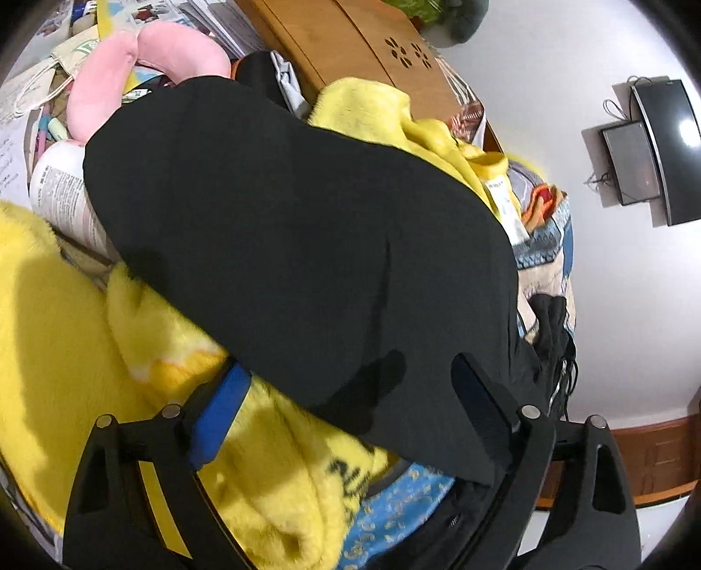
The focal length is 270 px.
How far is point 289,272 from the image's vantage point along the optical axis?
0.124m

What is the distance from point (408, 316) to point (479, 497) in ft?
0.671

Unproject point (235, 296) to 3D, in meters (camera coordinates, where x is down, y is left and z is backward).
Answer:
(0.006, 0.049, -0.108)

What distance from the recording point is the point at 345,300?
13.3cm

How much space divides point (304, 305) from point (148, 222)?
0.083 metres

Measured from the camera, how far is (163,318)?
3.54 inches

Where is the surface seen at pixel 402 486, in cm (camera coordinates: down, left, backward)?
(15.1, -3.9, -15.4)

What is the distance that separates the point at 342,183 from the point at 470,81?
1.467m

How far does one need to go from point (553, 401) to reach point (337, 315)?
0.526 metres

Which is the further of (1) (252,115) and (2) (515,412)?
(1) (252,115)

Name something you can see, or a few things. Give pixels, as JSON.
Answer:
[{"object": "yellow blanket", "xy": [79, 333]}]

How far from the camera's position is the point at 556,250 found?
45.7 cm

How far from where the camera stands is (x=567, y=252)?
1.711 ft

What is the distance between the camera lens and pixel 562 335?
45.0cm

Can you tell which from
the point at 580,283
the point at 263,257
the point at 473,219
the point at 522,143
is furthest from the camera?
the point at 580,283

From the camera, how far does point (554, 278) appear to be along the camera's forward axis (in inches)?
19.67

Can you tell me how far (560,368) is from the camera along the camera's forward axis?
1.320 feet

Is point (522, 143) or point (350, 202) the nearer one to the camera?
point (350, 202)
